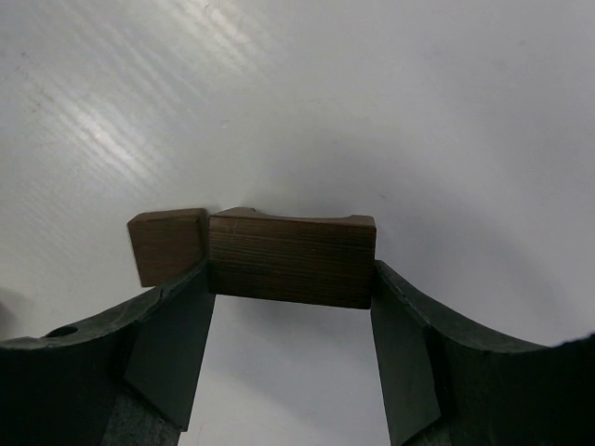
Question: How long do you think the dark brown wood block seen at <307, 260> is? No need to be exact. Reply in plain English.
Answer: The real-world length of the dark brown wood block seen at <307, 260> comes to approximately 0.06 meters.

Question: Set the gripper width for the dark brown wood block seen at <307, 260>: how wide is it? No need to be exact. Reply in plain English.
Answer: The true width of the dark brown wood block seen at <307, 260> is 0.03 meters.

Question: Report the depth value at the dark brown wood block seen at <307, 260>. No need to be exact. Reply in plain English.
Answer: Measured from the camera, the dark brown wood block seen at <307, 260> is 0.13 meters away.

